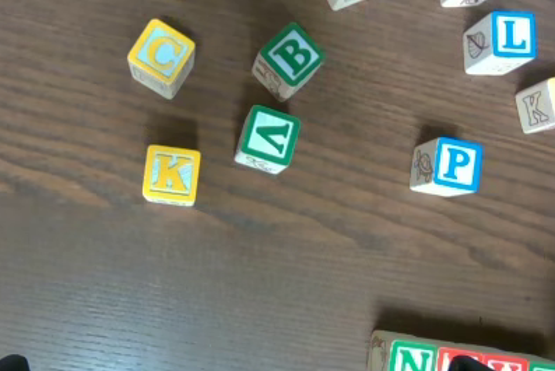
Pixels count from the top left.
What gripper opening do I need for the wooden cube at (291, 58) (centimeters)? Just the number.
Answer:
3.9
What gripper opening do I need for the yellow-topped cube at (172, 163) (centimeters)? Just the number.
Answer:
3.0
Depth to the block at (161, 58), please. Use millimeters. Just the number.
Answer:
261
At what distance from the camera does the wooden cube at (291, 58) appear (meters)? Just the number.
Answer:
0.270
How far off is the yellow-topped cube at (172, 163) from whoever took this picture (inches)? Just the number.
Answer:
10.2
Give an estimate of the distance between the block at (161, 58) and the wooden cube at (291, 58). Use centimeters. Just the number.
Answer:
7.6
